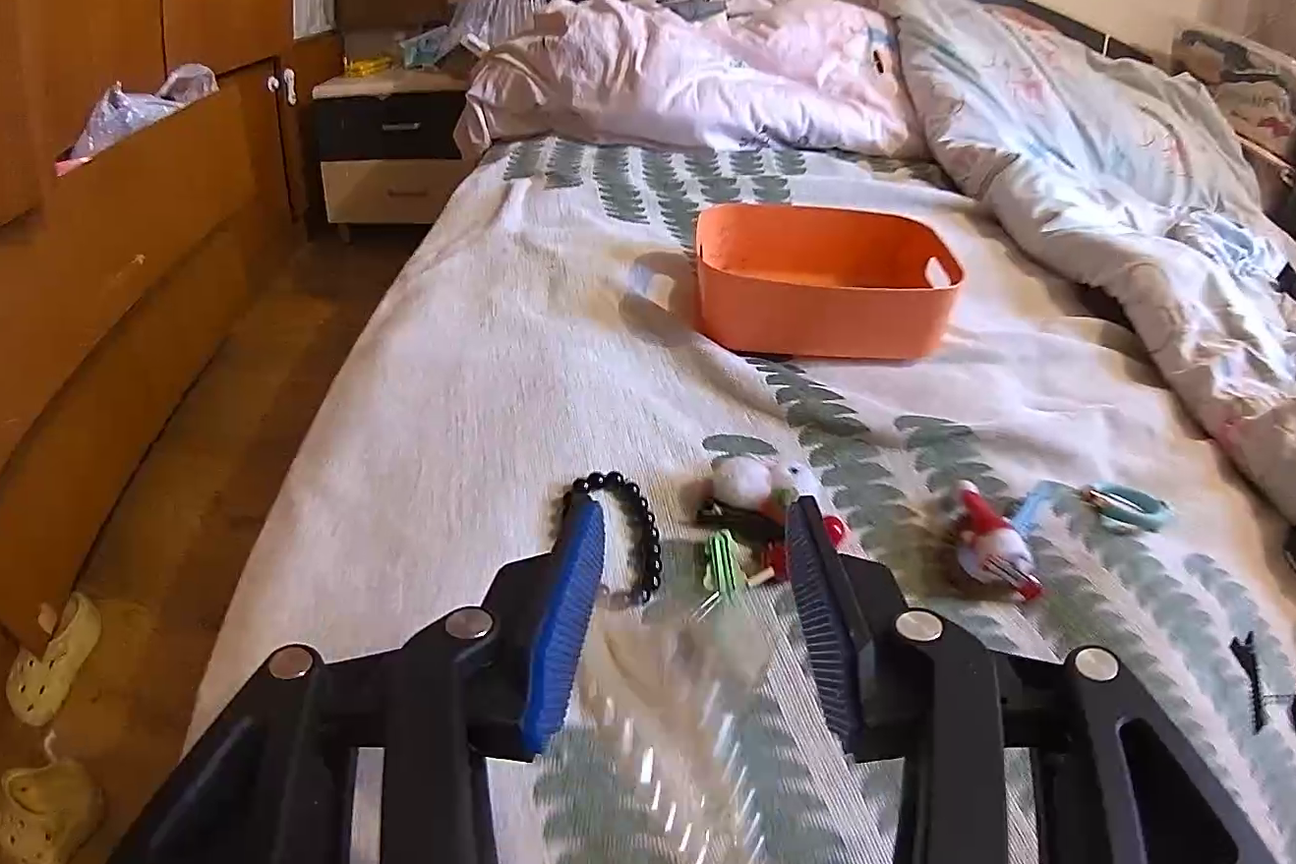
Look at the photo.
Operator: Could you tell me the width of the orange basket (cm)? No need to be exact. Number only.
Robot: 18
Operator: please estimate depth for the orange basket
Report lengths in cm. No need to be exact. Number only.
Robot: 52
